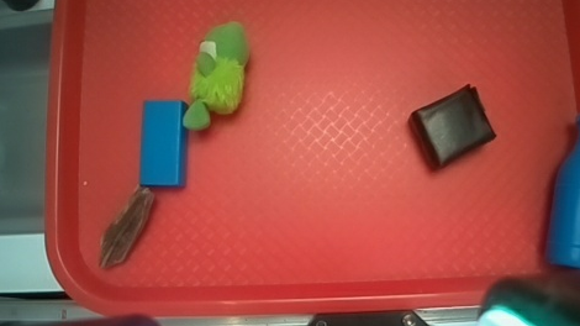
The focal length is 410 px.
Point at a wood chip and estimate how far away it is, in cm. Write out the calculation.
Location: (127, 229)
Endpoints: (113, 221), (140, 236)
Span in the image = sqrt((140 - 113)^2 + (236 - 221)^2) = 31 px
Actual span: about 2.2 cm
Distance = focal length * actual span / span in the image = 410 * 2.2 / 31 = 29.1 cm
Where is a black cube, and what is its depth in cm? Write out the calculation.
Location: (453, 125)
Endpoints: (419, 144), (484, 111)
Span in the image = sqrt((484 - 419)^2 + (144 - 111)^2) = 73 px
Actual span: about 5.1 cm
Distance = focal length * actual span / span in the image = 410 * 5.1 / 73 = 28.6 cm
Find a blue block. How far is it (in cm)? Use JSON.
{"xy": [164, 143], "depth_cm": 28.5}
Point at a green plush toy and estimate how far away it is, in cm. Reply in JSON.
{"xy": [219, 79], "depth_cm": 26.5}
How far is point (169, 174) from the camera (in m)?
0.284
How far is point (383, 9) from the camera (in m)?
0.311
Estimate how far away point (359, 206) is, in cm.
29.9
